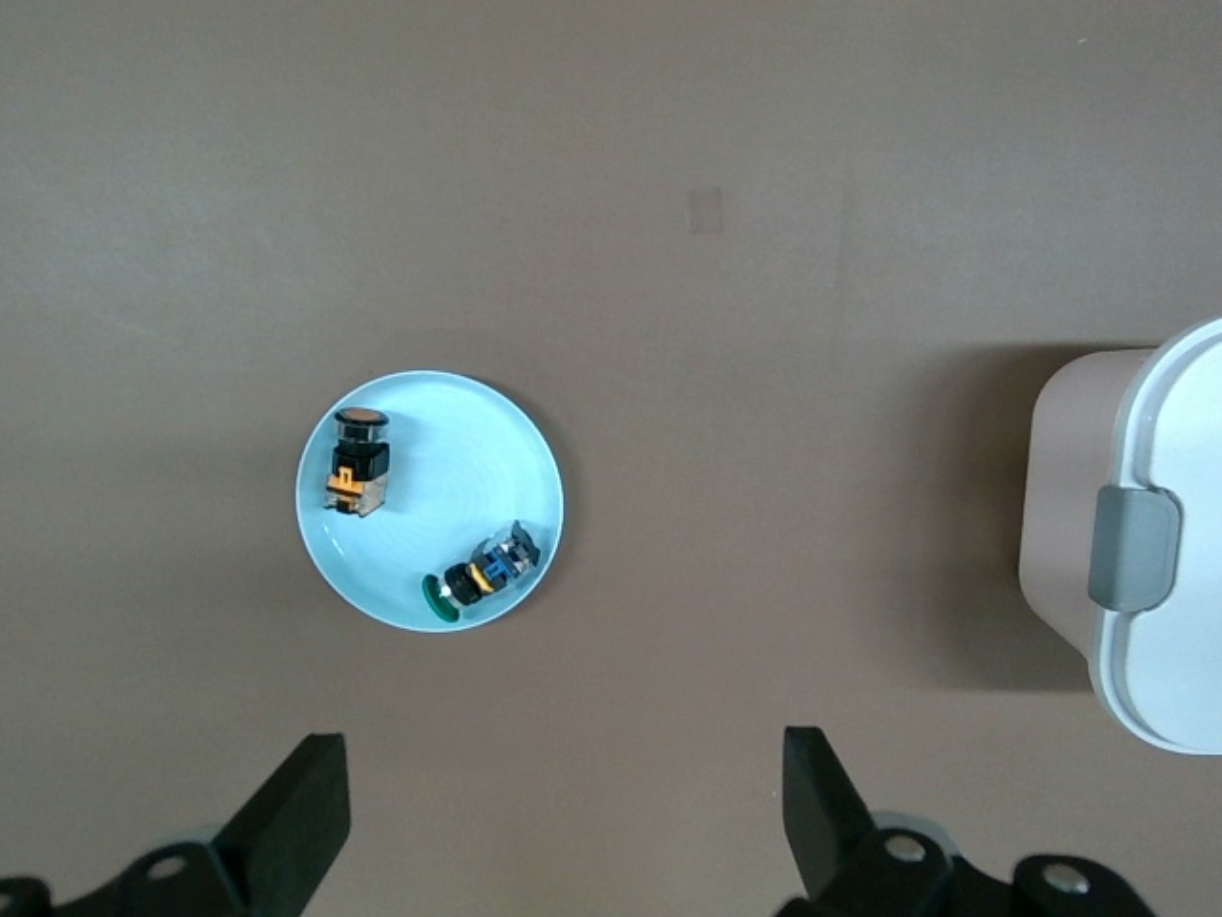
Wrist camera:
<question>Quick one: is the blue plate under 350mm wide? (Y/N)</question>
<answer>Y</answer>
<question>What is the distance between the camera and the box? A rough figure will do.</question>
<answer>370mm</answer>
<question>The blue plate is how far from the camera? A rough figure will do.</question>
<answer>511mm</answer>
